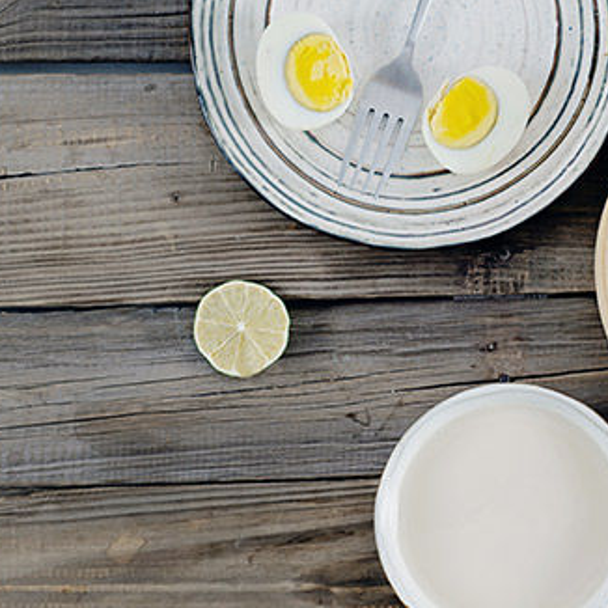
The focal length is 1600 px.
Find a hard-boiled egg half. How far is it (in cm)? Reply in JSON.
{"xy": [303, 71], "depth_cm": 75.9}
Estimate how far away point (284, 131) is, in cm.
77.5
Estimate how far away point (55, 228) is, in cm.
80.1
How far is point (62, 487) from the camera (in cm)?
80.0
